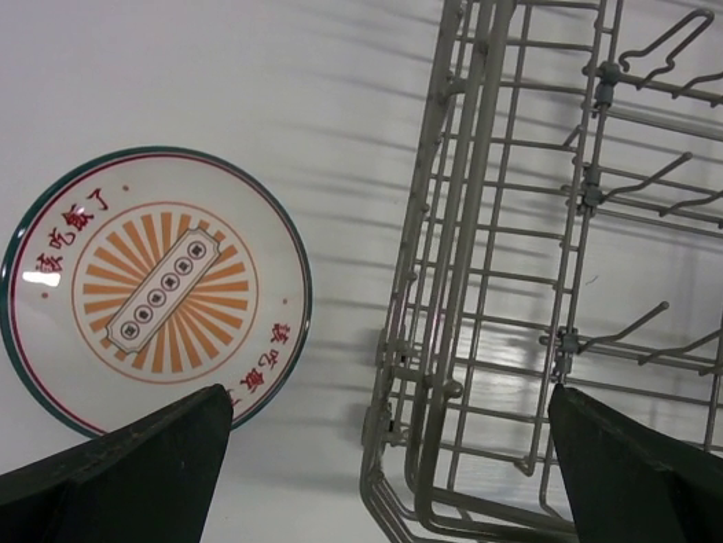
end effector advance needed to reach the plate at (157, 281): 17.5 cm
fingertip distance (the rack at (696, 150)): 36.0 cm
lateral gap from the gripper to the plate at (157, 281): left by 16.2 cm
